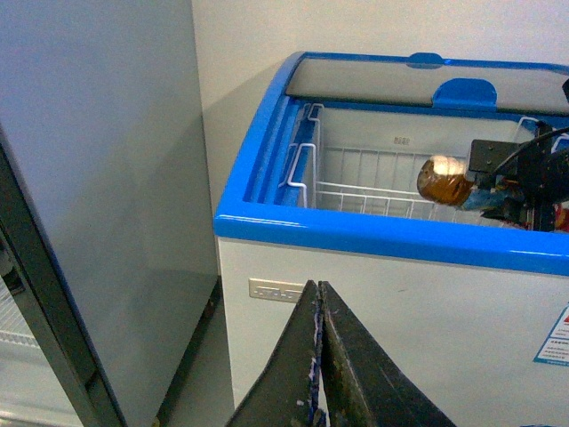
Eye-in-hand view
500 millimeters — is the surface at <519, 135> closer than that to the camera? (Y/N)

N

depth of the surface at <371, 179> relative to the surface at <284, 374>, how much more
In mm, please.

760 millimeters behind.

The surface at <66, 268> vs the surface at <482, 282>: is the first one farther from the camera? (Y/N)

Y

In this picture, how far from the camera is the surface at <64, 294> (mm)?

Approximately 481 millimeters.

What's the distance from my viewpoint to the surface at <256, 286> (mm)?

That's 338 millimeters.

